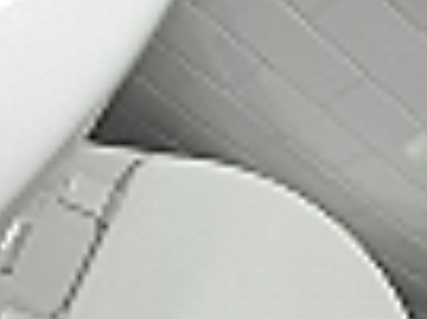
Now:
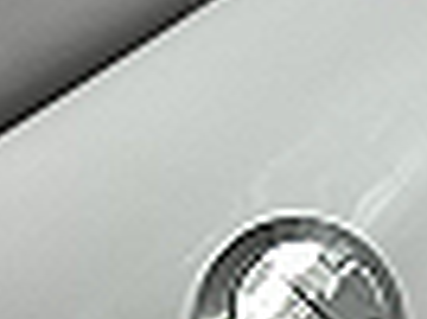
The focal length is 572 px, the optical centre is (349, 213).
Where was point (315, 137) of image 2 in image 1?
out of view
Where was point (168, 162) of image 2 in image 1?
out of view
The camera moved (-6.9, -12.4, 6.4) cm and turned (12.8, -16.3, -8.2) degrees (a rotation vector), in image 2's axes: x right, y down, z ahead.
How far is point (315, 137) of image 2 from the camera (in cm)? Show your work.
Match in image 1: out of view, so can't triangulate
Depth by eye ≈ 18.2 cm
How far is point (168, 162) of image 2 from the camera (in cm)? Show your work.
Match in image 1: out of view, so can't triangulate
Depth by eye ≈ 15.8 cm
